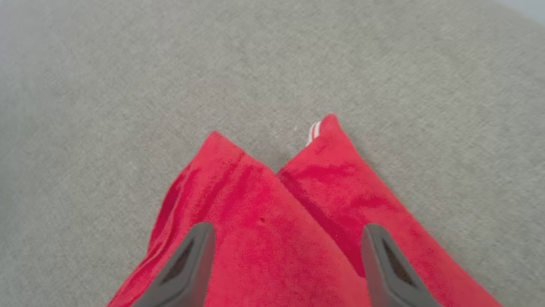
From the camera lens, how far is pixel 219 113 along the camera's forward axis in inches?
10.78

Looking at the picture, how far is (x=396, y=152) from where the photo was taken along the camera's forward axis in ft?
0.765

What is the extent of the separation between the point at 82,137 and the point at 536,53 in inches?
13.51

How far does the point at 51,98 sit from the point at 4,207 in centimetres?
9.7

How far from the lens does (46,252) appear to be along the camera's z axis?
0.848 feet

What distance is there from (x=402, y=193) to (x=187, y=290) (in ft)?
0.547

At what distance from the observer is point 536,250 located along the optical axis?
0.626 ft

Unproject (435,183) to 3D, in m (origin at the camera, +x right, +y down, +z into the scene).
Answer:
(0.097, 0.018, 0.218)

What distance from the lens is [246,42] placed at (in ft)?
1.000

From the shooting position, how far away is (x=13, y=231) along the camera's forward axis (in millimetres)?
276

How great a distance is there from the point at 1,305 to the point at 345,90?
0.282 m

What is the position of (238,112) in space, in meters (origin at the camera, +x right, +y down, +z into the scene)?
(-0.024, -0.030, 0.271)

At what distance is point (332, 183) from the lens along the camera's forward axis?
8.63 inches

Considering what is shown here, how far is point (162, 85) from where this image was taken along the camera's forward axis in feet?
0.982

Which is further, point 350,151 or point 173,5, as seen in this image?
point 173,5

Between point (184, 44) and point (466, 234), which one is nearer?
point (466, 234)
